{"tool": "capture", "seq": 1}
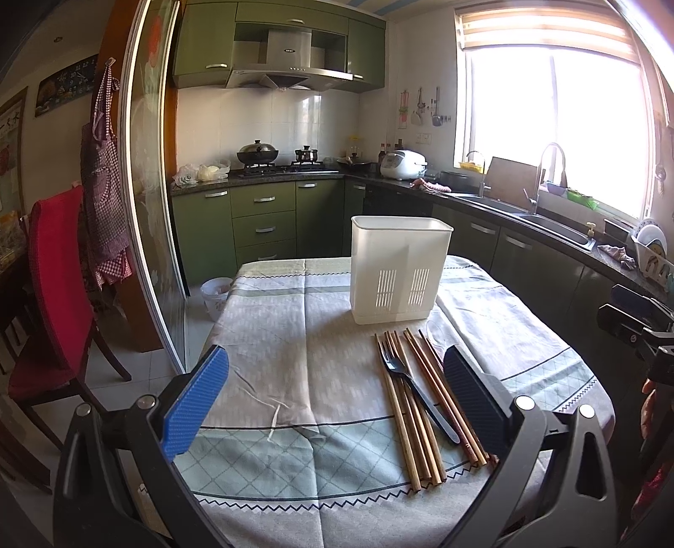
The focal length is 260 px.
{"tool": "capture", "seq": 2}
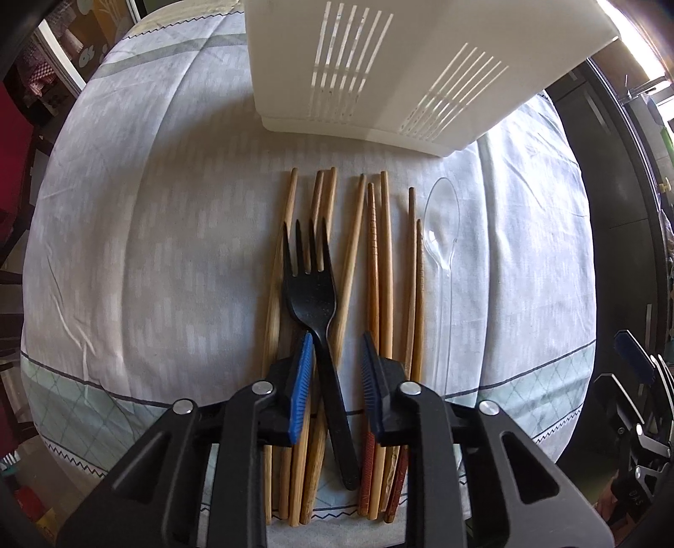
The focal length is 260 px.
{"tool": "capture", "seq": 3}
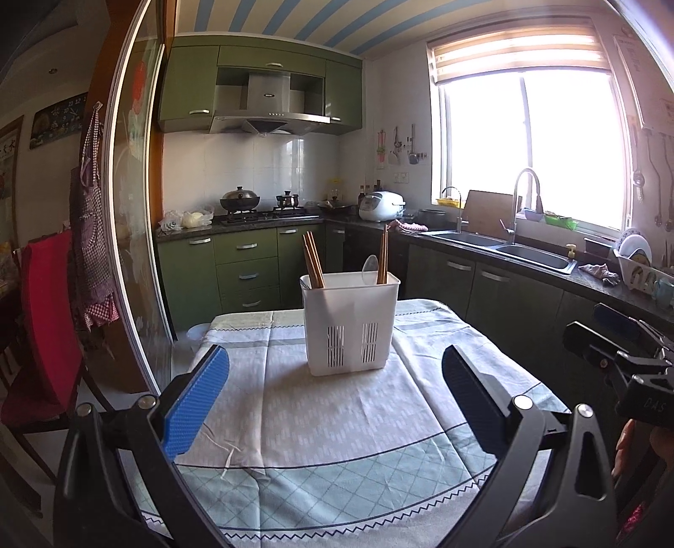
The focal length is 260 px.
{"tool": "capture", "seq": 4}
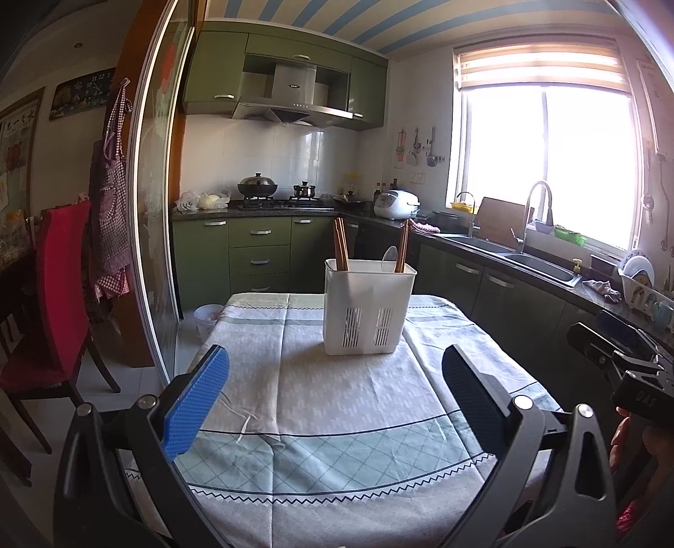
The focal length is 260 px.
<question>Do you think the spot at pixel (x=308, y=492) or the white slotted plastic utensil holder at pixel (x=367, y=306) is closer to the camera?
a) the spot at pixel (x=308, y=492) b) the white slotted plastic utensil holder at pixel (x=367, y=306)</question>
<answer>a</answer>
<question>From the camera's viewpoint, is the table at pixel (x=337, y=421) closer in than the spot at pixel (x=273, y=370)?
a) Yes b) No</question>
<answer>a</answer>
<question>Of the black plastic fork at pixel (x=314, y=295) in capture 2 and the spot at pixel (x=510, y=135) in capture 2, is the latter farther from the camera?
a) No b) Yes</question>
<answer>b</answer>
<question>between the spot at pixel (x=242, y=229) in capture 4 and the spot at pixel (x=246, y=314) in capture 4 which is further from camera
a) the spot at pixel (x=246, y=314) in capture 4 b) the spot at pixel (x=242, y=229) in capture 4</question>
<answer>b</answer>
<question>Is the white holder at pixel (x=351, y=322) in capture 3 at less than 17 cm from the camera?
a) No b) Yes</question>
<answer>a</answer>
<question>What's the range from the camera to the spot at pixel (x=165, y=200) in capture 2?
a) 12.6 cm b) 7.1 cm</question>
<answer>a</answer>
